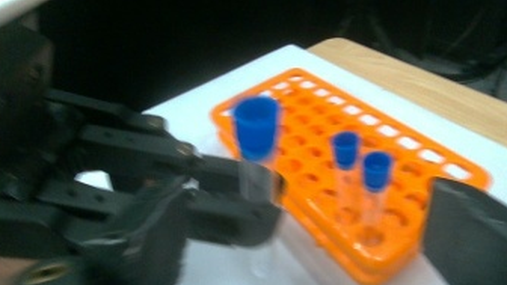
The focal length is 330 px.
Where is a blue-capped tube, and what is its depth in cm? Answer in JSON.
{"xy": [377, 160], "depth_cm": 17.2}
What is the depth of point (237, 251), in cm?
28.2
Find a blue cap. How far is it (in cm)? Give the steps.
Position in the image: (344, 140)
Edge pixels: (345, 131), (345, 169)
Apparent size = 169 - 131 = 38 px
Actual size ≈ 2.2 cm
Depth = focal length · actual size / apparent size = 330 · 2.2 / 38 = 19.1 cm
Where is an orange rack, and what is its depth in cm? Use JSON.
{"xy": [323, 112], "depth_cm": 33.0}
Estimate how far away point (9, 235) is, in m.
0.110
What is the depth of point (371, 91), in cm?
41.3
